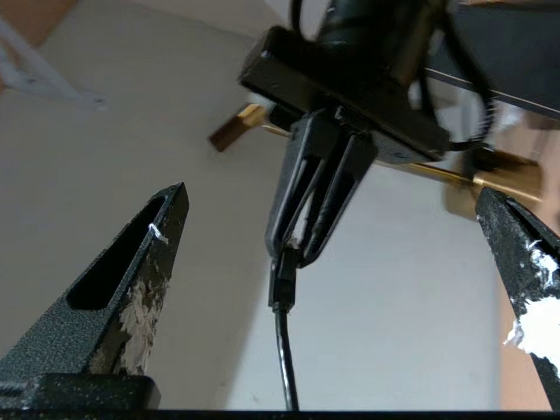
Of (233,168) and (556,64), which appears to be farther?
(233,168)

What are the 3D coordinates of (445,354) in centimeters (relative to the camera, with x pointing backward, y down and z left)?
(-56.5, 22.4, -25.6)

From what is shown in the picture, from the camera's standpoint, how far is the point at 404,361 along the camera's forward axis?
0.556m

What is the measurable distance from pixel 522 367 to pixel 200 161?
23.54 inches

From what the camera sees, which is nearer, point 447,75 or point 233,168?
point 447,75

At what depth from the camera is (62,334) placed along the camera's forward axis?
2.82 inches

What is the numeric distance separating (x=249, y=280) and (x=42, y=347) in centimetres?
52.8

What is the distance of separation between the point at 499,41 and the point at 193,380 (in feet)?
1.968

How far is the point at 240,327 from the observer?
0.557 m

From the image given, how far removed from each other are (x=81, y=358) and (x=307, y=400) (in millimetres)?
514

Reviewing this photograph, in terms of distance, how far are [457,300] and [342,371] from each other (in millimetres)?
229

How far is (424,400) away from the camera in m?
0.533

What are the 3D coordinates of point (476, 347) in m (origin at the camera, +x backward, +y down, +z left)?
(-0.574, 0.218, -0.311)

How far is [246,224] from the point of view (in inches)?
25.07

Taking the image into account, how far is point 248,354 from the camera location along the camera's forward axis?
21.29 inches

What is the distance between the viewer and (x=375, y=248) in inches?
25.07

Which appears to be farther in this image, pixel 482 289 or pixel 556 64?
pixel 482 289

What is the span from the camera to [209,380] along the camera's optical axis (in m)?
0.521

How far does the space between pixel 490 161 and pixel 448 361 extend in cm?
32.2

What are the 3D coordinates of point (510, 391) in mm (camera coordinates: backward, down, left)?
(-533, 268, -340)

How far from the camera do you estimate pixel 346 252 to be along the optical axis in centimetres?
62.8
